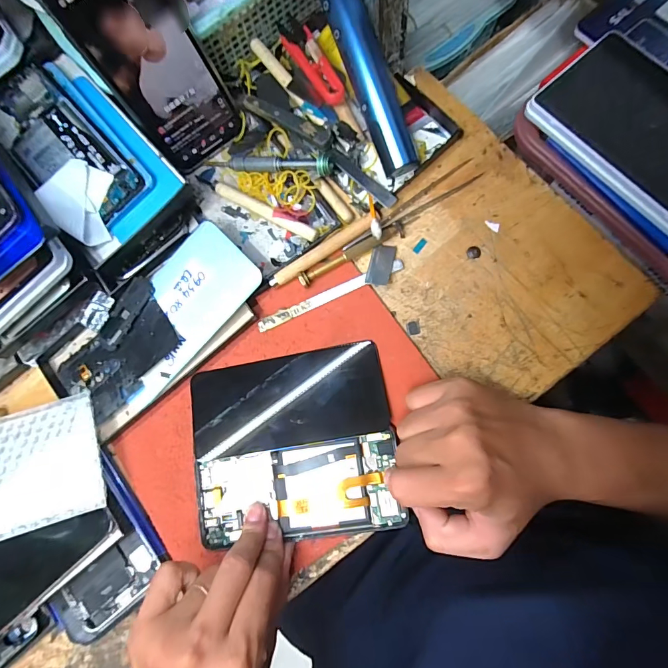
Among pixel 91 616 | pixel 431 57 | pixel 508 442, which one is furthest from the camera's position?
pixel 431 57

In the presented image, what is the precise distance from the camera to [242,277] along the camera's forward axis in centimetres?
32.2

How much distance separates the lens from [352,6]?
0.300 m

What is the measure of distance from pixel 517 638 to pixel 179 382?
0.313m

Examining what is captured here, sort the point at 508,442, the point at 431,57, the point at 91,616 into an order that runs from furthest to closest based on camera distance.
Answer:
the point at 431,57
the point at 91,616
the point at 508,442

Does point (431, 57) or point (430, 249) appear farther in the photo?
point (431, 57)

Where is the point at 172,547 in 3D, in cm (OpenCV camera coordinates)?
(-12.7, 16.9, 31.4)

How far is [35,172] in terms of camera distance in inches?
12.73

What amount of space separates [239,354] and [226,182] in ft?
0.521

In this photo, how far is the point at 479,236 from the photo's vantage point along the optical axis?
0.327 meters

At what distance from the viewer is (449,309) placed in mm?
321

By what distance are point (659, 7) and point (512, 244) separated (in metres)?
0.262

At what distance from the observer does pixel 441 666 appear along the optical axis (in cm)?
27.6

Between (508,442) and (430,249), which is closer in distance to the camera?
(508,442)

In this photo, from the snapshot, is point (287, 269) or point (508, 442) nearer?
point (508, 442)

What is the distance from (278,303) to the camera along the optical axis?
33.8 cm

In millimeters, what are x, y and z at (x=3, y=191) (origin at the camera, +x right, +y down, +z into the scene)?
(-226, -98, 271)

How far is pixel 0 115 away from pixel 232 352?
0.278 m

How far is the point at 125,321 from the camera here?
1.090ft

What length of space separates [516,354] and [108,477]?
1.113 ft

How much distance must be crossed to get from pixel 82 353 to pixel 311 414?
426 millimetres

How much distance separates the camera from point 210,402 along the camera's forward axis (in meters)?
0.684

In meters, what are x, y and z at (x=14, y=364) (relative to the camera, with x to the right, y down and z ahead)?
(-0.276, 0.027, 0.342)
